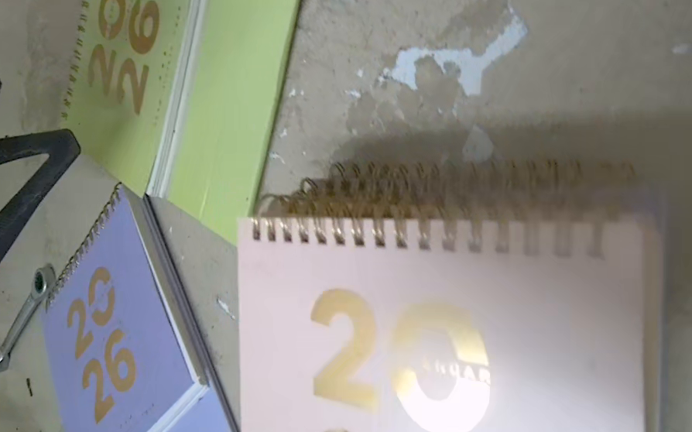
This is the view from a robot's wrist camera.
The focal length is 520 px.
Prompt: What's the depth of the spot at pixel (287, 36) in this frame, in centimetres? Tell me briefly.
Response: The spot at pixel (287, 36) appears at a camera distance of 27.1cm.

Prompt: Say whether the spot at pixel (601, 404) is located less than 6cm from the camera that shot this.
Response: No

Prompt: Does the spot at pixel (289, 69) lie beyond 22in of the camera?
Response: No

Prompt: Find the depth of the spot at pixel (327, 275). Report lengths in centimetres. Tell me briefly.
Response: The spot at pixel (327, 275) sits 18.1cm from the camera.

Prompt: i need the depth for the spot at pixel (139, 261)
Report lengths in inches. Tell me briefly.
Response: From where the picture was taken, the spot at pixel (139, 261) is about 13.6in away.

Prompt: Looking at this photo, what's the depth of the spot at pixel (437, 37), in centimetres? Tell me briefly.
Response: Seen from the camera, the spot at pixel (437, 37) lies at a depth of 21.4cm.

